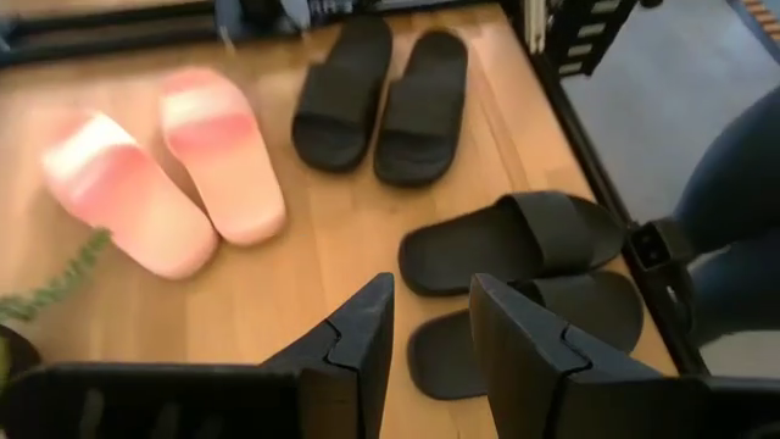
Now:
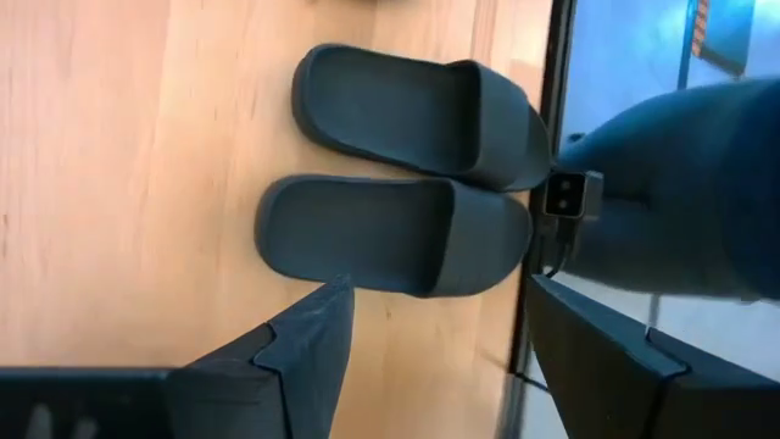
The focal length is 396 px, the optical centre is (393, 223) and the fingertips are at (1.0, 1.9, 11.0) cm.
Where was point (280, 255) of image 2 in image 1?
[435, 384]
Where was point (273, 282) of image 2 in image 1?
[440, 409]
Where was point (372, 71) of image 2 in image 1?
[445, 234]
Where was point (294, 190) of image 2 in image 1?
[426, 334]
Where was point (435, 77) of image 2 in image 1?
[492, 215]
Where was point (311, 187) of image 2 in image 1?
[438, 325]
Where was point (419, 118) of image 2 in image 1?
[492, 248]
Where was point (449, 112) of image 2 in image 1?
[510, 234]
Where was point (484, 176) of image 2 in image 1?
[559, 265]
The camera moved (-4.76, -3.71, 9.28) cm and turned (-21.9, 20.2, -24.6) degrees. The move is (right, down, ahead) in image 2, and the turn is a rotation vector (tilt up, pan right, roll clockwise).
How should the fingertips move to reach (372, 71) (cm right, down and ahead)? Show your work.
In image 1: (445, 234)
Lens distortion: small
Corrected for the turn = (445, 234) rotated by (21.9, -20.2, 24.6) degrees = (330, 70)
Shift in x = 330 - 372 = -42 px
Pixels from centre = 330 - 393 = -63 px
Depth = (focal length * move right - pixels from centre * move ahead) / shift = (396 * (-4.76) - (-63) * 9.28) / (-42) = (-1884.96 - (-584.64)) / (-42) = -1300.32 / (-42) = 31.0 cm
Right of the camera = (x - centre x) * depth / focal length = (372 - 393) * 31.0 / 396 = -1.6 cm
Down from the camera = (y - centre y) * depth / focal length = (71 - 223) * 31.0 / 396 = -11.9 cm
Offset = (right, down, depth) - fingertips = (-1.6, -11.9, 31.0) - (1.0, 1.9, 11.0) = (-2.6, -13.8, 20.0) cm
Is that point where the fingertips would close? no
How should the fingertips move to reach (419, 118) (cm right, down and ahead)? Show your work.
In image 1: (492, 248)
Lens distortion: small
Corrected for the turn = (492, 248) rotated by (21.9, -20.2, 24.6) degrees = (367, 107)
Shift in x = 367 - 419 = -52 px
Pixels from centre = 367 - 393 = -26 px
Depth = (focal length * move right - pixels from centre * move ahead) / shift = (396 * (-4.76) - (-26) * 9.28) / (-52) = (-1884.96 - (-241.28)) / (-52) = -1643.68 / (-52) = 31.6 cm
Right of the camera = (x - centre x) * depth / focal length = (419 - 393) * 31.6 / 396 = 2.1 cm
Down from the camera = (y - centre y) * depth / focal length = (118 - 223) * 31.6 / 396 = -8.4 cm
Offset = (right, down, depth) - fingertips = (2.1, -8.4, 31.6) - (1.0, 1.9, 11.0) = (1.1, -10.3, 20.6) cm
Is that point where the fingertips would close? no
